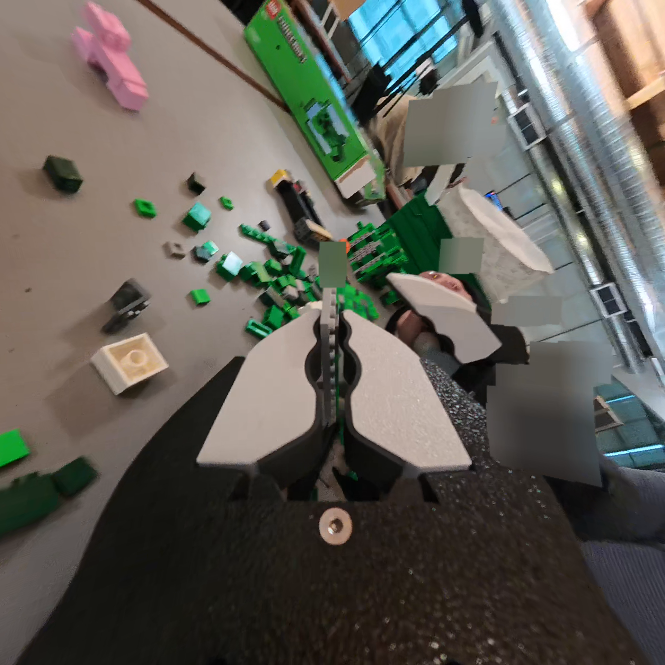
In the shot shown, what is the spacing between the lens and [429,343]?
0.22 meters

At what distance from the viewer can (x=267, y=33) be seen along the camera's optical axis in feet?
1.43

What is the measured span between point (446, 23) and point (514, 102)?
5.760 ft

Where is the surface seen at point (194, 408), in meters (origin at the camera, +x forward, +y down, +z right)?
(0.077, 0.021, -0.038)

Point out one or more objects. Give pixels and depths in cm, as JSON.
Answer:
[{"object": "grey plate", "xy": [330, 345], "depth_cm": 11.6}]

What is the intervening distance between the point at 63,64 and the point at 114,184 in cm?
7.4

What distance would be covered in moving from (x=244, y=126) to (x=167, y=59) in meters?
0.08

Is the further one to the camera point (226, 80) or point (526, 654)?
point (226, 80)

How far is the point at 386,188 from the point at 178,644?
1.85m

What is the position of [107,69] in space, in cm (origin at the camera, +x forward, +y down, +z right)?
(15.8, -14.9, -12.7)

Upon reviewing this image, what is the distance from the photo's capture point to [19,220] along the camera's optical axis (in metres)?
0.10

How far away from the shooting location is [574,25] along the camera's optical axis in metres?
3.10

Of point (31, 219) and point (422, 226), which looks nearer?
point (31, 219)

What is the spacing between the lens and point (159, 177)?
6.58 inches

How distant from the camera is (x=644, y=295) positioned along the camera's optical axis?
13.859 ft

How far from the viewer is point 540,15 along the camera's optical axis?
10.705 ft

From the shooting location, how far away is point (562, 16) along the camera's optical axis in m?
3.11

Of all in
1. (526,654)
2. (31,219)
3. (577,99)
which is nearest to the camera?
(526,654)
